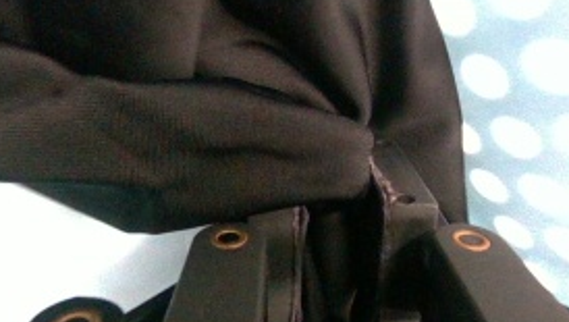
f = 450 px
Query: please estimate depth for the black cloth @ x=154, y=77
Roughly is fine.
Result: 9 centimeters
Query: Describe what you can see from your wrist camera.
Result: Dark, creased fabric is gathered at the dark jaws of a gripper, with a pale blue-grey surface covered in white spots on the right and a plain whitish area at the lower left.
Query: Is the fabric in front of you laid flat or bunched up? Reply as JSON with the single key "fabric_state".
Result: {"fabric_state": "bunched up"}
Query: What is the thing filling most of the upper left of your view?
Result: A piece of dark cloth
